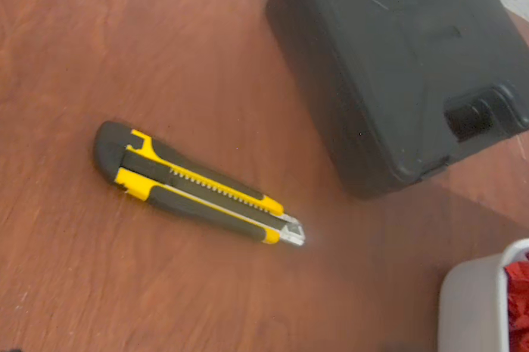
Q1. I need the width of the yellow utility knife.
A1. Around 3.6 cm.

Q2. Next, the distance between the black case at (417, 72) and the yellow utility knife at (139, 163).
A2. Around 23.0 cm.

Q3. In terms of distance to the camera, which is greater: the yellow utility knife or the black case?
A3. The black case.

